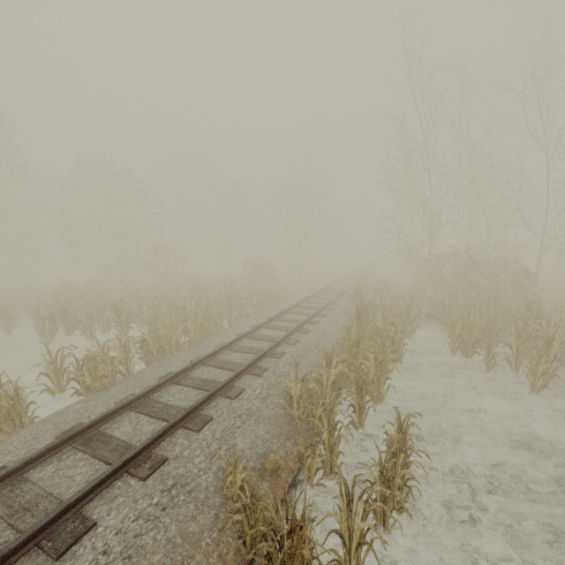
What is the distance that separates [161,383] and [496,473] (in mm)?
7515

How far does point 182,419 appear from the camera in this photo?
19.0 feet

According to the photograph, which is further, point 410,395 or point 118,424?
point 410,395

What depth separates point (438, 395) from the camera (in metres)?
8.08

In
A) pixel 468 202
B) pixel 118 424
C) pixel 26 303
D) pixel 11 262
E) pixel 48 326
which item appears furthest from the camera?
pixel 11 262

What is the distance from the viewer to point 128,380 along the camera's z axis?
26.7ft

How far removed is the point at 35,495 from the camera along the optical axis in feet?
13.8

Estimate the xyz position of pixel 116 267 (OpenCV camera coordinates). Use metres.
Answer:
(-14.95, -1.32, 25.52)

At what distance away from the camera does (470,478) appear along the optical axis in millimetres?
5414

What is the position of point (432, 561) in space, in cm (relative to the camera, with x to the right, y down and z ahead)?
(218, 406, 412)

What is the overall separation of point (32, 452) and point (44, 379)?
6.32 metres

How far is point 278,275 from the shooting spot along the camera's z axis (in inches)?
1212

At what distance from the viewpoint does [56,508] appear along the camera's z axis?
382 centimetres

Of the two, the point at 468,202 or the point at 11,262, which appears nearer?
the point at 468,202

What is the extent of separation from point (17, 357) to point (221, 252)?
20.0 meters

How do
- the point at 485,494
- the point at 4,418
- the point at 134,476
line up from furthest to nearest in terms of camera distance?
the point at 4,418 > the point at 485,494 > the point at 134,476

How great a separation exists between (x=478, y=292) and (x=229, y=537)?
17968mm

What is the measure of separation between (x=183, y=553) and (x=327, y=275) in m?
23.6

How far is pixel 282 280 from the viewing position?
88.3ft

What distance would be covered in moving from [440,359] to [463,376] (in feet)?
4.03

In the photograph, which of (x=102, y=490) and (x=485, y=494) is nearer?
(x=102, y=490)

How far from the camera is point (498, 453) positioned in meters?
5.98
